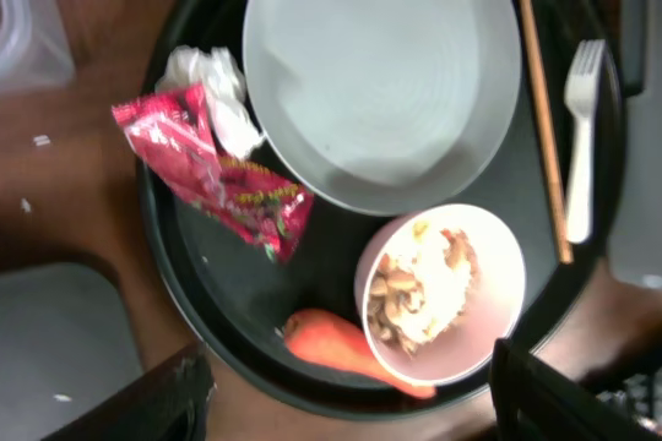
Input: Quick one: in the image, is the red wrapper at 261,203 down or up from the white tissue wad at 196,66?
(a) down
(b) up
Output: a
Input: Hey, can you tell whether the gripper is left or right of the red wrapper at 261,203 in this picture?
(a) left
(b) right
Output: b
Input: Looking at this image, would you say the white tissue wad at 196,66 sits to the right of the gripper?
(a) No
(b) Yes
Output: a
Input: Is a 220 mm forward movement of the gripper going to overshoot the red wrapper at 261,203 with the fingertips?
(a) No
(b) Yes
Output: b
Input: moving the gripper 170 mm forward: do the fingertips end up past the white tissue wad at 196,66?
(a) No
(b) Yes
Output: b
